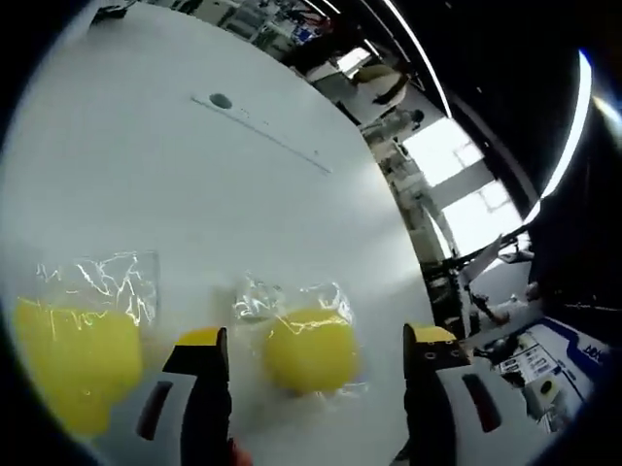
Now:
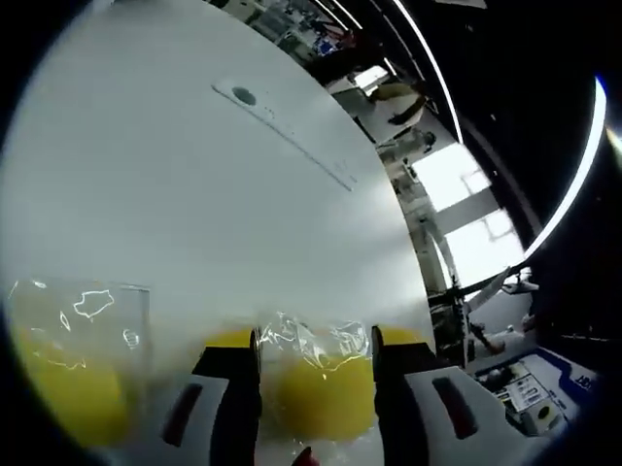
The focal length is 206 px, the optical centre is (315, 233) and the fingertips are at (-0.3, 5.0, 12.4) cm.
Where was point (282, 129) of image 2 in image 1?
[260, 126]
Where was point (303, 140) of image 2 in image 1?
[282, 133]
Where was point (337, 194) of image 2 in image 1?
[321, 181]
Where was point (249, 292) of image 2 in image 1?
[241, 263]
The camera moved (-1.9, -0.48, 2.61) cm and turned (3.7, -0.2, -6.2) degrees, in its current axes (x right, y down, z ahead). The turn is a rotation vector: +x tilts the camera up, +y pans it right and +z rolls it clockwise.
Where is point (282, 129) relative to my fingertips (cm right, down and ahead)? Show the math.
Same point in image 1: (260, 126)
Lens distortion: too large to triangulate
Depth by eye ~ 26.4 cm
Right of the camera ~ -4.7 cm
Down from the camera ~ -14.7 cm
Offset = (right, down, depth) - fingertips = (-4.7, -14.7, 26.4) - (-0.3, 5.0, 12.4) = (-4.4, -19.7, 14.0) cm
Between the fingers? no
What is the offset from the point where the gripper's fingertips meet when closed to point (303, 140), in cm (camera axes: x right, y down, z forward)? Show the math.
Same point in image 1: (282, 133)
Lens distortion: small
Corrected for the turn = (282, 133) rotated by (-3.7, 0.2, 6.2) degrees = (294, 146)
Parallax in x = 294 - 303 = -9 px, too small to triangulate
Depth by eye ~ 30.5 cm
Right of the camera ~ -1.8 cm
Down from the camera ~ -14.8 cm
Offset = (right, down, depth) - fingertips = (-1.8, -14.8, 30.5) - (-0.3, 5.0, 12.4) = (-1.5, -19.8, 18.1) cm
Between the fingers? no
